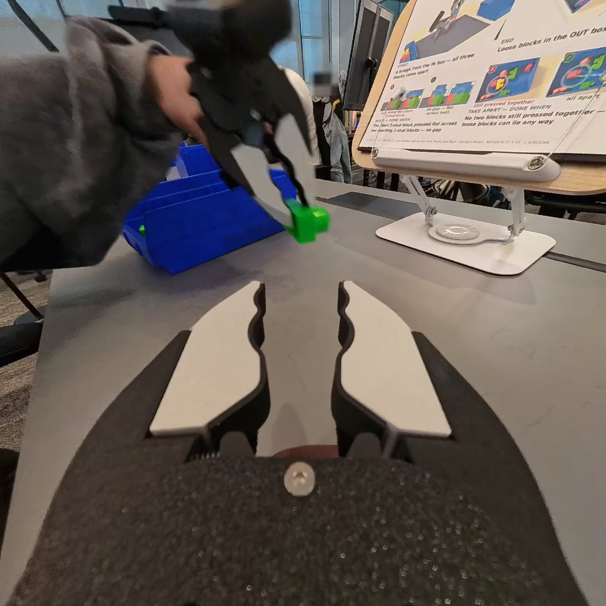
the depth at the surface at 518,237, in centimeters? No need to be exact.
roughly 40 centimeters

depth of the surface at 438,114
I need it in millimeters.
roughly 316 millimeters

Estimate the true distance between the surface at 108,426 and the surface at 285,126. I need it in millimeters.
roughly 260 millimeters

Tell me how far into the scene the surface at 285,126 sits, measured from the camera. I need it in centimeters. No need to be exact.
roughly 23 centimeters

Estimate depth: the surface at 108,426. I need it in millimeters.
roughly 62 millimeters

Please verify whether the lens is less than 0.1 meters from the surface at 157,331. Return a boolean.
false

